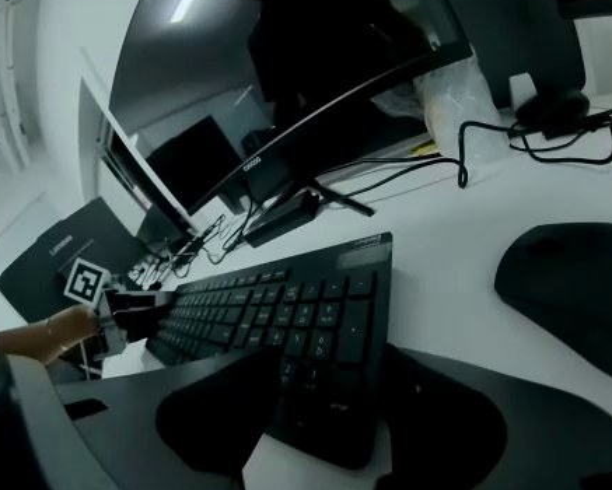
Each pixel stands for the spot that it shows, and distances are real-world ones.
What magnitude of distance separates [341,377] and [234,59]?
334 millimetres

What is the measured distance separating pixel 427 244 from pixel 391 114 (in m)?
0.207

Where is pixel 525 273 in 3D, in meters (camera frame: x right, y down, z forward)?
(0.103, 0.014, 0.070)

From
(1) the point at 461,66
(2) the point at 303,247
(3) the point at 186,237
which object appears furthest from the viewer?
(3) the point at 186,237

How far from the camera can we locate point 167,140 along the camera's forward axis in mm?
366

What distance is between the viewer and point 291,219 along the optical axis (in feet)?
1.007

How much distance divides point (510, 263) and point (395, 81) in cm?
19.0

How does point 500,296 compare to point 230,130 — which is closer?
point 500,296

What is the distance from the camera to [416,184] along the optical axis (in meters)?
0.208

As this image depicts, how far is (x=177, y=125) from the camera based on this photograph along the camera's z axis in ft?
1.073

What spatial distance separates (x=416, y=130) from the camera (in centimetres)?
27.5

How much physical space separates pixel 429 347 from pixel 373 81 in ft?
0.762

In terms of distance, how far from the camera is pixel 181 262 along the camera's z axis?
0.683 m

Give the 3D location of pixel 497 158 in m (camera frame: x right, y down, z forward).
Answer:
(0.188, -0.088, 0.154)

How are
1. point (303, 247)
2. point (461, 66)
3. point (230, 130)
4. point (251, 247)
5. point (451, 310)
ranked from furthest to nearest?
point (251, 247) → point (230, 130) → point (303, 247) → point (461, 66) → point (451, 310)

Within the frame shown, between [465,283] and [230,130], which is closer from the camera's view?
[465,283]

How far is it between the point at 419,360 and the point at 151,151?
58.0 cm

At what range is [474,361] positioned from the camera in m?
0.072

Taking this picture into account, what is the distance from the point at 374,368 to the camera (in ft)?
0.281

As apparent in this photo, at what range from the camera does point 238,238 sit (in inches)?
16.40

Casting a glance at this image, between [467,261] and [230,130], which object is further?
[230,130]

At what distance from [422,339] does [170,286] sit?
670 millimetres

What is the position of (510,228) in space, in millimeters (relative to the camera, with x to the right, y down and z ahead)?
(134, -11, 104)
